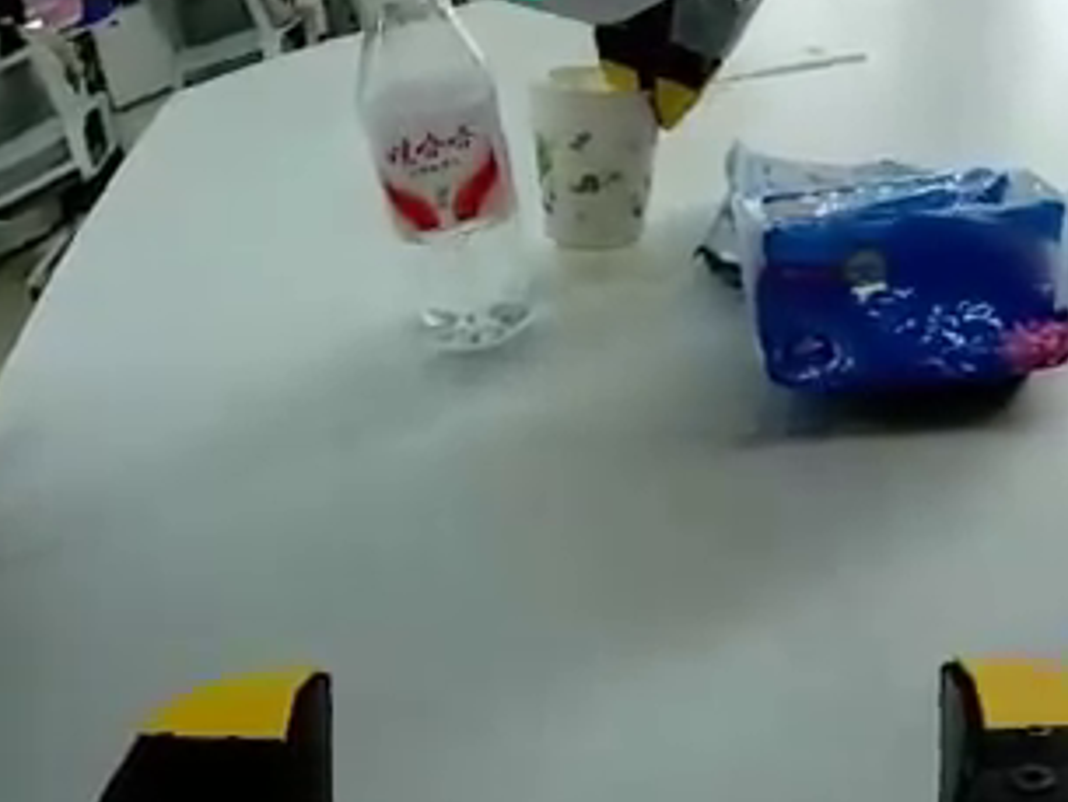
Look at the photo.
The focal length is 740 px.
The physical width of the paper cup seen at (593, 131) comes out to 5.6 cm.
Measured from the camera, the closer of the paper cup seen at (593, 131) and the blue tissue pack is the blue tissue pack.
